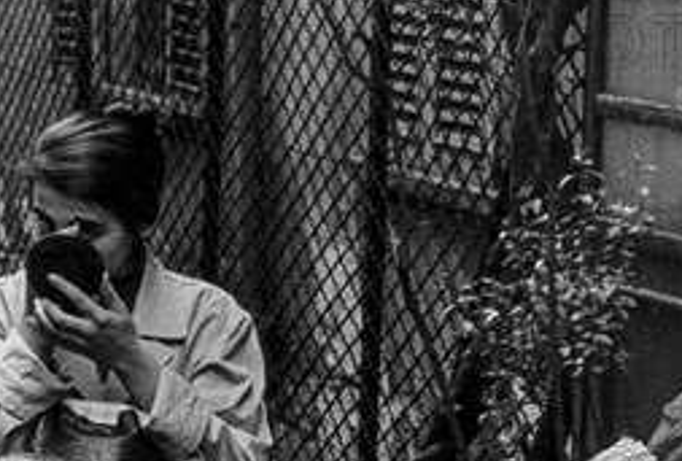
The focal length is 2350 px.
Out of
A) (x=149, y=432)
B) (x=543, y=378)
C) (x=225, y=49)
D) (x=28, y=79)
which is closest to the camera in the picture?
(x=149, y=432)

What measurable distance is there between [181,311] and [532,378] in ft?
2.97

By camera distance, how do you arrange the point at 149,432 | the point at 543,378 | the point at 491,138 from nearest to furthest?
the point at 149,432 → the point at 543,378 → the point at 491,138

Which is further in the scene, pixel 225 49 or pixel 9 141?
pixel 9 141

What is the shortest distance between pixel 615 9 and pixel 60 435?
7.26ft

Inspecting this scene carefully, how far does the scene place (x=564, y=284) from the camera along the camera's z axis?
5.13 m

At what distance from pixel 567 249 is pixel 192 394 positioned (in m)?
1.14

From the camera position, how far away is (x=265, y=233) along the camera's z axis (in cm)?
791

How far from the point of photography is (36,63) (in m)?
9.85

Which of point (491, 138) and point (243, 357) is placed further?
point (491, 138)

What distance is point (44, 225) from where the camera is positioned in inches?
185

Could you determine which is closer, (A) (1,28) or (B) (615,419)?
(B) (615,419)

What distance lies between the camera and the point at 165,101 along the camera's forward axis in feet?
28.2

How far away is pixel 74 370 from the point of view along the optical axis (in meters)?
4.48

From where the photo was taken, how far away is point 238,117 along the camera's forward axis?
26.2ft

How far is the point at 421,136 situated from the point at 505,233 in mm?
1761

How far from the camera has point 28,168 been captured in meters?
4.59

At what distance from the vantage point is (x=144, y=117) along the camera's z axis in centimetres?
460

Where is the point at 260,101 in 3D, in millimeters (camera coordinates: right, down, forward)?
(-262, -418, 7604)

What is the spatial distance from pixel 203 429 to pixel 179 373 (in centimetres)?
21

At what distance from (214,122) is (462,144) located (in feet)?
4.99

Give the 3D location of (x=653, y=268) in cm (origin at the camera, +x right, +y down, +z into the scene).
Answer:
(76, 9, 579)

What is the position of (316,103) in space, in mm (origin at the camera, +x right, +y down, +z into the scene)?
(-78, -403, 7508)
